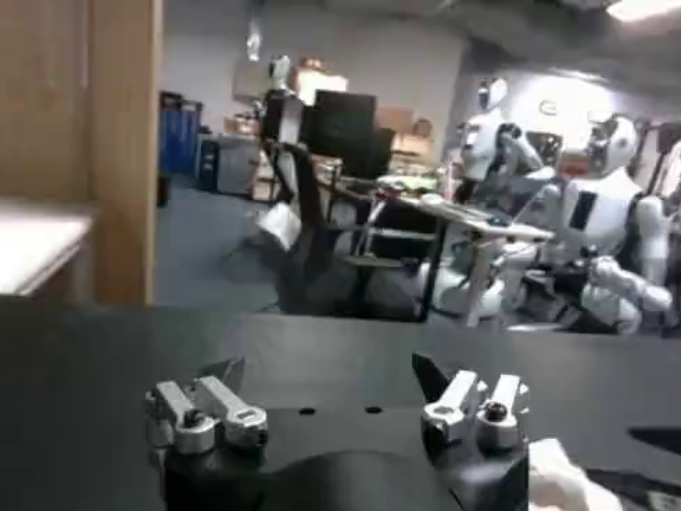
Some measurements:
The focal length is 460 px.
- closer to viewer the spot at pixel (433, 206) vs the spot at pixel (319, 70): spot at pixel (433, 206)
- how much farther the spot at pixel (566, 81) is than the spot at pixel (382, 336) (metres): 5.73
- camera proximity the spot at pixel (200, 272) vs the spot at pixel (272, 47): spot at pixel (200, 272)
- Euclidean the spot at pixel (272, 47)–the spot at pixel (319, 70) (metres): 0.71
- camera range to the spot at pixel (268, 131) (metres): 3.34
- 3D distance between the spot at pixel (268, 131) and the spot at pixel (433, 206) (metres): 1.72
